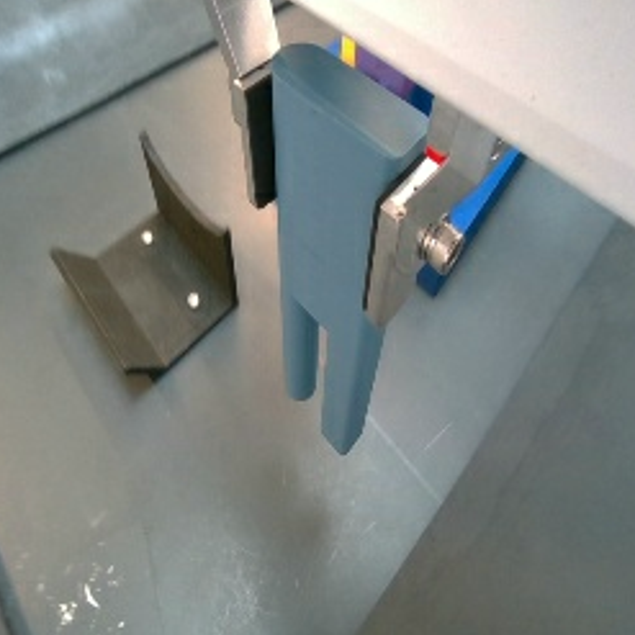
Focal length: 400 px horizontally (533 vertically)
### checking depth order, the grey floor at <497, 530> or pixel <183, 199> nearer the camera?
The grey floor at <497, 530>

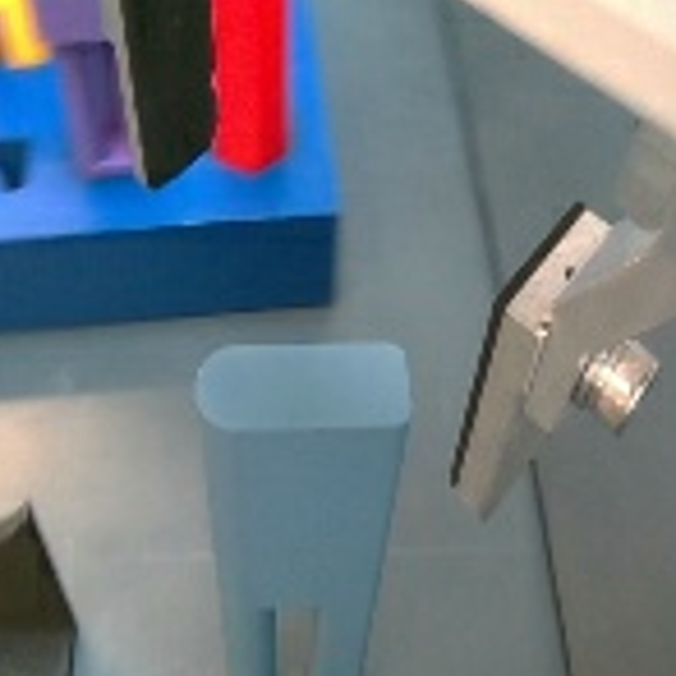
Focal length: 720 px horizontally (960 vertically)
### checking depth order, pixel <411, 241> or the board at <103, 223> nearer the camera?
The board at <103, 223>

